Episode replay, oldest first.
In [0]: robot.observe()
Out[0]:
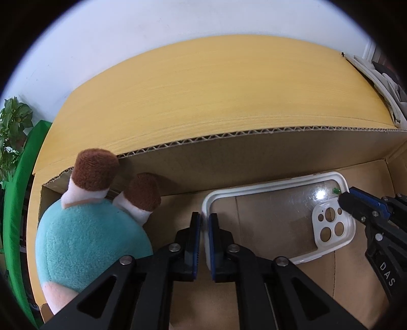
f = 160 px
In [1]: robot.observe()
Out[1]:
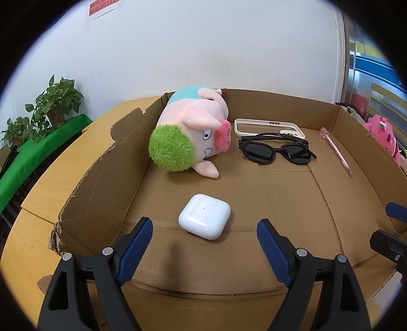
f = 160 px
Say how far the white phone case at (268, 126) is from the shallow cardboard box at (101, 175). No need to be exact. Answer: Roughly 32 cm in a straight line.
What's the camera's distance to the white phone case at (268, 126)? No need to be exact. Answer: The white phone case at (268, 126) sits about 31 cm away.
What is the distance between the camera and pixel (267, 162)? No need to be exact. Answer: It's roughly 23 cm from the lens.
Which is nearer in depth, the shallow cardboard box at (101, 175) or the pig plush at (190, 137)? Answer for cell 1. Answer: The shallow cardboard box is closer to the camera.
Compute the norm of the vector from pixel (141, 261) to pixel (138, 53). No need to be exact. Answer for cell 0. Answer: I'd say 56 cm.
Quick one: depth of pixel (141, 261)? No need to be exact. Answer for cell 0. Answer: About 7 cm from the camera.
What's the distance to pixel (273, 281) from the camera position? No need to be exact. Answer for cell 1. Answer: Close to 10 cm.
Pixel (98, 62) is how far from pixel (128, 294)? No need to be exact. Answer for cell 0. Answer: Somewhere around 62 cm.
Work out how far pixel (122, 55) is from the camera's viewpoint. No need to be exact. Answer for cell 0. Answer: It's about 35 cm away.
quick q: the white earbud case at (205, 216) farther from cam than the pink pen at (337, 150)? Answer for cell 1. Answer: nope
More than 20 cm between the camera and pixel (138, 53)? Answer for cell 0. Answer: yep
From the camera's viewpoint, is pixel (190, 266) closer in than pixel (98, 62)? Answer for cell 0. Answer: yep
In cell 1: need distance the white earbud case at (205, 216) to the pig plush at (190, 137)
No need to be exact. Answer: About 9 cm apart.
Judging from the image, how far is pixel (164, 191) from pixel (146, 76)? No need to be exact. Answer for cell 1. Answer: About 71 cm, straight-line.
